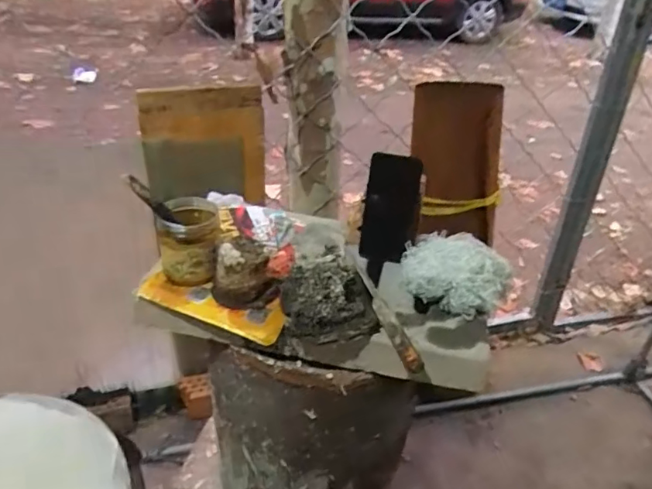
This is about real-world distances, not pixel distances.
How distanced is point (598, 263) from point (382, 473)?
201.5cm

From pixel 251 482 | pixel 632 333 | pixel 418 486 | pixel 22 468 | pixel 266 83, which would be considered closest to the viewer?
pixel 22 468

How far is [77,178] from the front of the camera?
4.483ft

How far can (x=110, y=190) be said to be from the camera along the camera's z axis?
1.39m

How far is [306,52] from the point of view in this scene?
128.6 cm

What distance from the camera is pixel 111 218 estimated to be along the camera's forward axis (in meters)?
1.47

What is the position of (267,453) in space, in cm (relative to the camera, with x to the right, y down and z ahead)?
(-9.1, 32.6, 80.8)

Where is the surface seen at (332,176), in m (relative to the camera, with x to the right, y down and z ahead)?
(0.019, -0.198, 1.514)

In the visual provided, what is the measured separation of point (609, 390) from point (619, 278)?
0.91 meters

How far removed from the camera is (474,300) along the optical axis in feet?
2.28

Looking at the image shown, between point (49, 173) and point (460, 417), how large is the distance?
139.1 centimetres

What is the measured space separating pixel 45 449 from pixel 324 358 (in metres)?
0.36

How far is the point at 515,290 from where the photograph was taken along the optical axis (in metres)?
2.21

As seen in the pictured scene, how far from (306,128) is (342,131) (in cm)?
10.4

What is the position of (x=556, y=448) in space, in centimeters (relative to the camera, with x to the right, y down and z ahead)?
(70.8, 62.7, 159.3)

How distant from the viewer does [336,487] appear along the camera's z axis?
2.698ft

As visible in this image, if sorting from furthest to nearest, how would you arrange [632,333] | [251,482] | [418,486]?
[632,333]
[418,486]
[251,482]

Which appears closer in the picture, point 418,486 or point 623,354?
point 418,486

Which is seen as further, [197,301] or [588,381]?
[588,381]

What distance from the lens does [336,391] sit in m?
0.70

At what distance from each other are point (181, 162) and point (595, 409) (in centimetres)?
150.8

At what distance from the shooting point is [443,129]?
4.660ft

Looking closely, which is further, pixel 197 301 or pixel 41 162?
pixel 41 162
